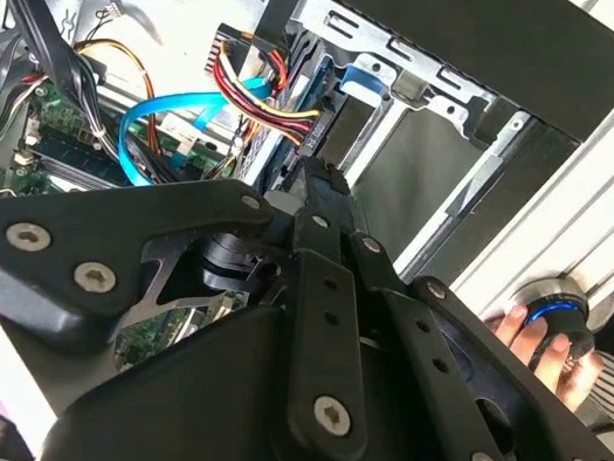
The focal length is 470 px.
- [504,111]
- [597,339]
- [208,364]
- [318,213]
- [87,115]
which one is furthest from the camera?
[597,339]

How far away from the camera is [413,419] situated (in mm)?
78

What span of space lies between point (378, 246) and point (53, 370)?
8.8cm

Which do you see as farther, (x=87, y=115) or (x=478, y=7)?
(x=87, y=115)

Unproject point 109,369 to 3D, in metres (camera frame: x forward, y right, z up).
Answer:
(0.068, -0.029, -0.021)

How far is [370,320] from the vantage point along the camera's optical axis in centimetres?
10.7

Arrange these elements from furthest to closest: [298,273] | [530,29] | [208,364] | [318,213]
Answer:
[530,29]
[318,213]
[298,273]
[208,364]

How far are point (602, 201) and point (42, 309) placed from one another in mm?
450

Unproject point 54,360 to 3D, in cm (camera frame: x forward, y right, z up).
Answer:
(6.4, -3.6, -1.8)

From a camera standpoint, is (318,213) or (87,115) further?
(87,115)

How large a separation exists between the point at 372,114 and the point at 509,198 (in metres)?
0.07

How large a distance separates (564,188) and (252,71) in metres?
0.28

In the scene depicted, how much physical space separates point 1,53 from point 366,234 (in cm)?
22.5

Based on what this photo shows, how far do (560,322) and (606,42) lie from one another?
1.065 feet

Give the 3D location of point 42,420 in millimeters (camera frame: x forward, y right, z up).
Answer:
(60, -35, -25)

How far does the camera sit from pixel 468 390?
84 millimetres

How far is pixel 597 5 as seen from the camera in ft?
1.04

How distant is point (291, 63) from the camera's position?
0.25 metres

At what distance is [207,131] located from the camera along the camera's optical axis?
0.35 metres

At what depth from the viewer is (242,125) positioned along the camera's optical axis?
0.960ft

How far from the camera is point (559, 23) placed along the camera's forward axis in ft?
0.51

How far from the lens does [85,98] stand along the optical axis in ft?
0.83

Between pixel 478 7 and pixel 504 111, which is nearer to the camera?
pixel 478 7
